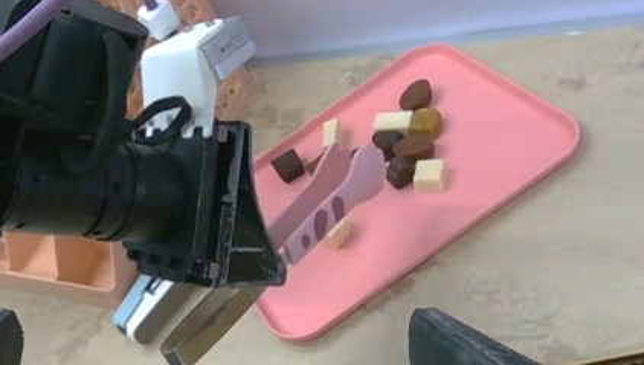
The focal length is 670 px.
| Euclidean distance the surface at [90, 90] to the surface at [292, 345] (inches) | 12.2 |
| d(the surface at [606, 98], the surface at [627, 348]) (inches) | 9.2 |
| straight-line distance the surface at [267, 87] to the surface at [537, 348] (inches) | 17.3 |
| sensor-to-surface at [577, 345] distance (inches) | 18.5 |
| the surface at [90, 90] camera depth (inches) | 11.9 |
